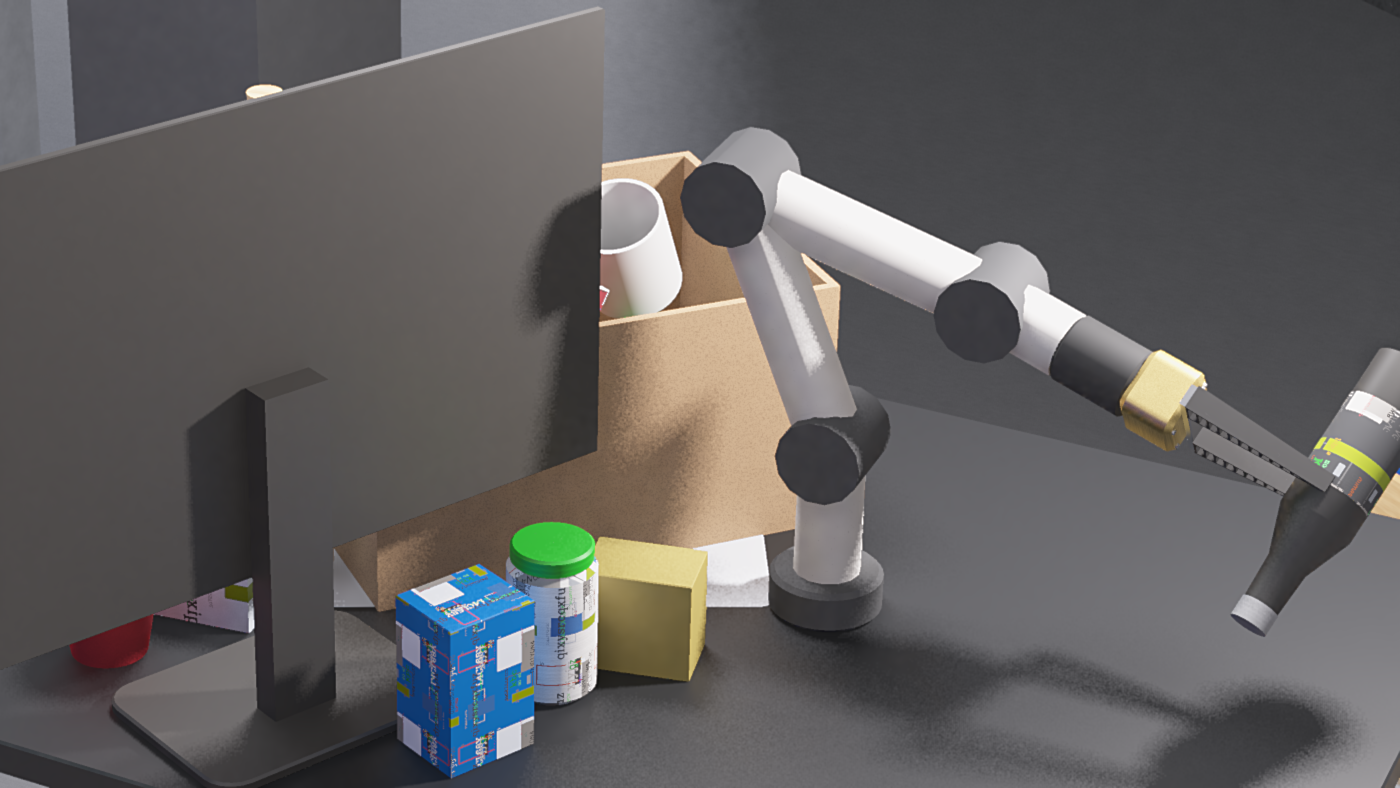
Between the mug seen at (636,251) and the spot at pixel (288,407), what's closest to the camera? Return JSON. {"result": "spot at pixel (288,407)"}
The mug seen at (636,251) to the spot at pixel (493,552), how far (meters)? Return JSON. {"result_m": 0.28}
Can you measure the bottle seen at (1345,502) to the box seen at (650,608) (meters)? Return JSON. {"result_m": 0.53}
